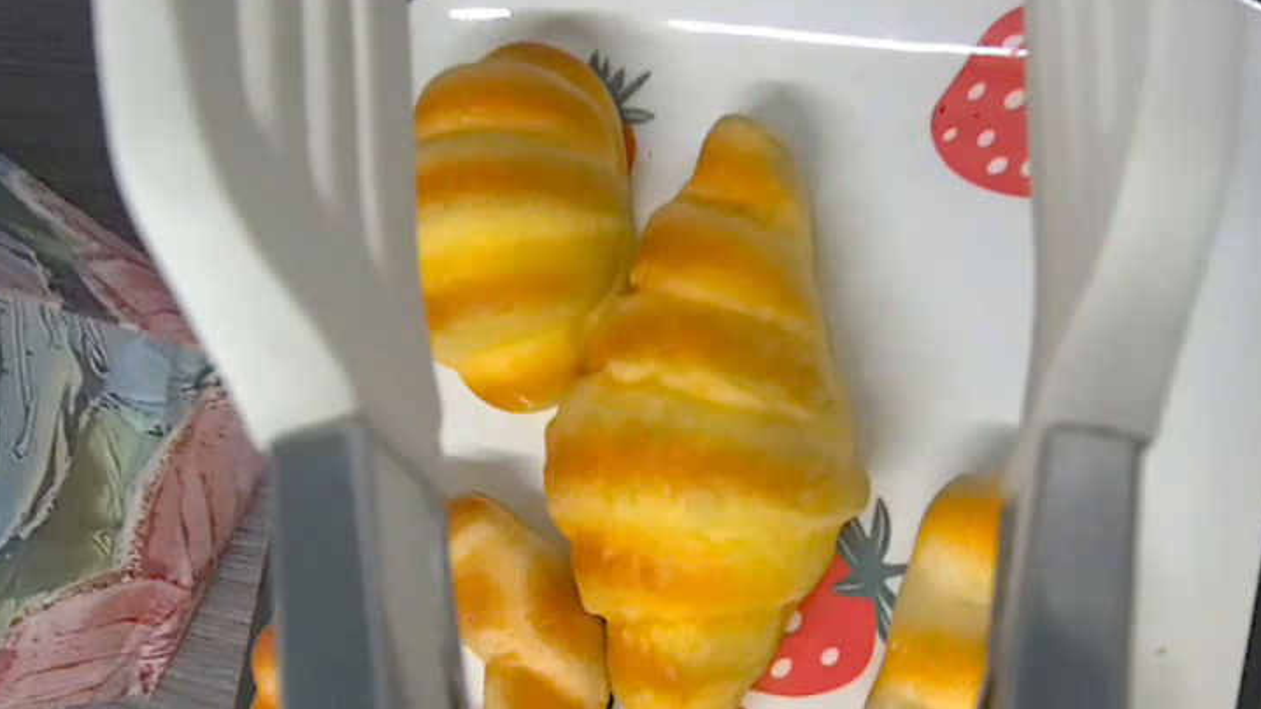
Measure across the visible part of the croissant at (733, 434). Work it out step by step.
True size ≈ 7.4 cm
Opposite edges: (546, 475), (850, 409)
Apparent size = √((850 - 546)² + (475 - 409)²) = 311 px
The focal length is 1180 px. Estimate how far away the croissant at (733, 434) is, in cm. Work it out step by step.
Depth = focal length × true size / apparent size = 1180 × 7.4 / 311 = 28.1 cm
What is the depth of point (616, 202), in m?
0.308
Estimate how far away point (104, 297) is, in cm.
29.3
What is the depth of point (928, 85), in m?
0.305
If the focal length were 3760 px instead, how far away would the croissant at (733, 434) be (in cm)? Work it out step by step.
Depth = focal length × true size / apparent size = 3760 × 7.4 / 311 = 89.5 cm
